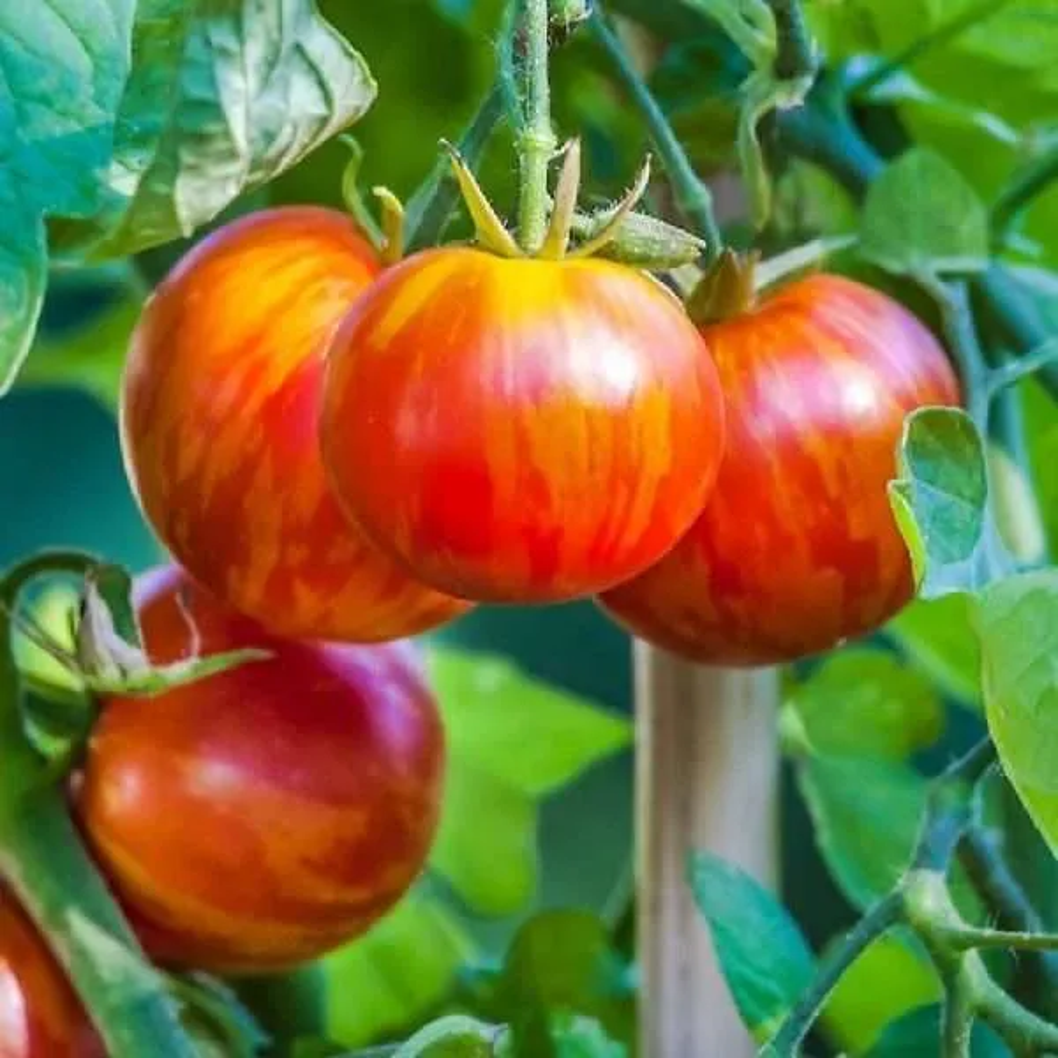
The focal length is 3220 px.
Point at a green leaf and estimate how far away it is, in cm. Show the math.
Pixel: (506, 771)
Edge pixels: (485, 912), (521, 672)
Size in pixels = sqrt((521 - 485)^2 + (912 - 672)^2) = 243 px
True size: about 5.0 cm
Depth = focal length * true size / size in pixels = 3220 * 5.0 / 243 = 66.3 cm
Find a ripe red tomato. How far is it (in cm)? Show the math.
Pixel: (260, 429)
Edge pixels: (221, 231), (302, 637)
Size in pixels = sqrt((302 - 221)^2 + (637 - 231)^2) = 414 px
True size: about 5.4 cm
Depth = focal length * true size / size in pixels = 3220 * 5.4 / 414 = 42.0 cm
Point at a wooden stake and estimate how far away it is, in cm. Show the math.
Pixel: (688, 815)
Edge pixels: (681, 1055), (709, 670)
Size in pixels = sqrt((709 - 681)^2 + (1055 - 670)^2) = 386 px
True size: about 6.3 cm
Depth = focal length * true size / size in pixels = 3220 * 6.3 / 386 = 52.6 cm
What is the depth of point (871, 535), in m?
0.430
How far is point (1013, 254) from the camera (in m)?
0.530
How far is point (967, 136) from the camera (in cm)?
56.2
